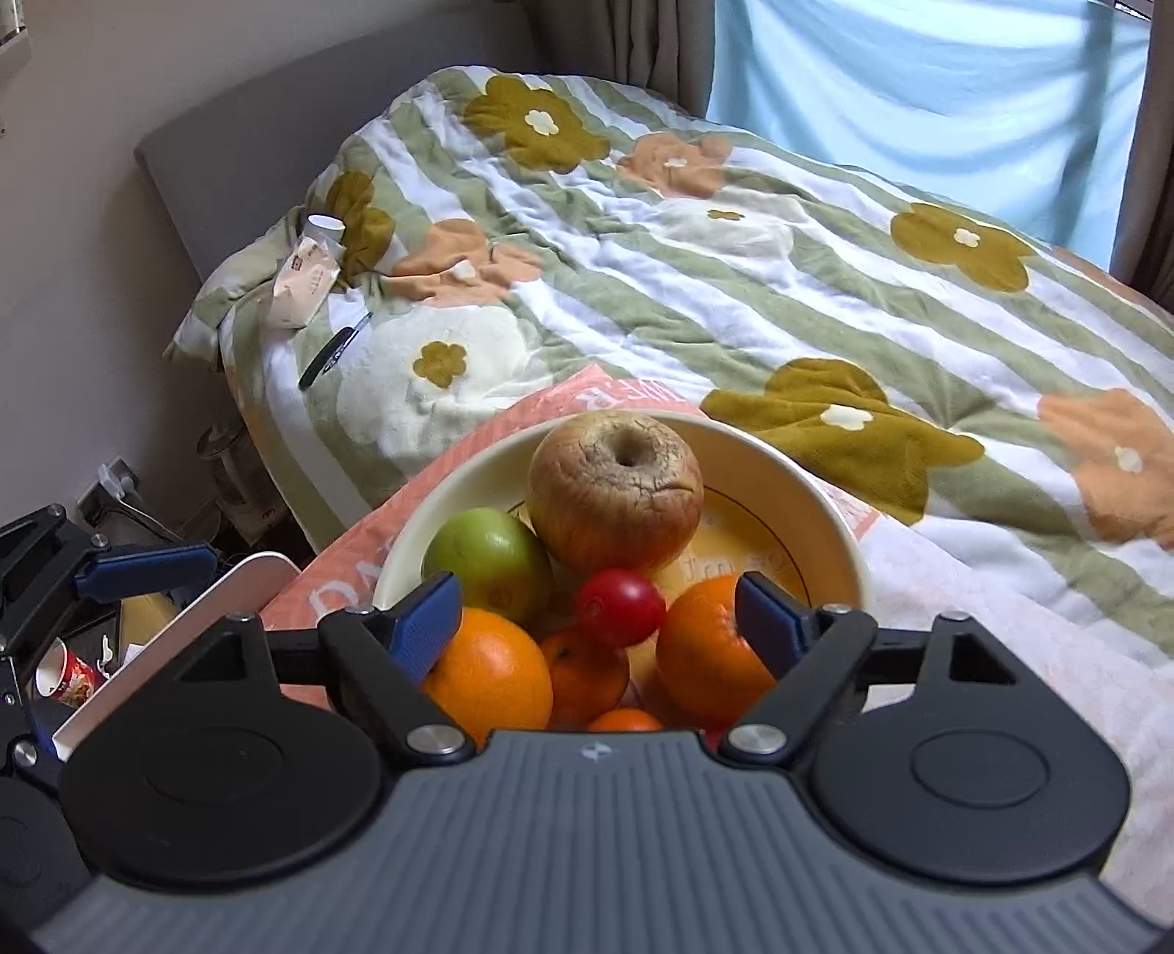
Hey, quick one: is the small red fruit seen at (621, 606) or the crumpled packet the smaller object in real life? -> small red fruit
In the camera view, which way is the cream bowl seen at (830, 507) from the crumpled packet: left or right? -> right
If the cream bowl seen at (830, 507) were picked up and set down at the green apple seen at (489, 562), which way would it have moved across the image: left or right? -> left
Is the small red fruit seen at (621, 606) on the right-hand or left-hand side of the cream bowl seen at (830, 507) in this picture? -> left
